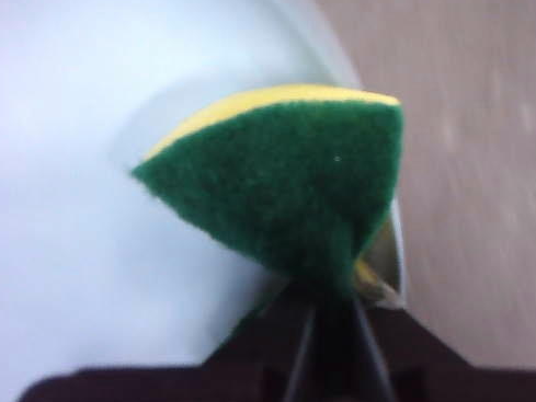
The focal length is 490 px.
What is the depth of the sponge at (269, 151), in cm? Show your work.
Real size ≈ 4.4 cm
Edge pixels: (247, 256), (284, 85)
Size in pixels = √((284 - 247)² + (256 - 85)²) = 175 px
Distance = focal length × real size / size in pixels = 490 × 4.4 / 175 = 12.3 cm
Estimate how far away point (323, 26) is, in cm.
41.5
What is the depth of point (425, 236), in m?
0.351
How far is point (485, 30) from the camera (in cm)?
47.6
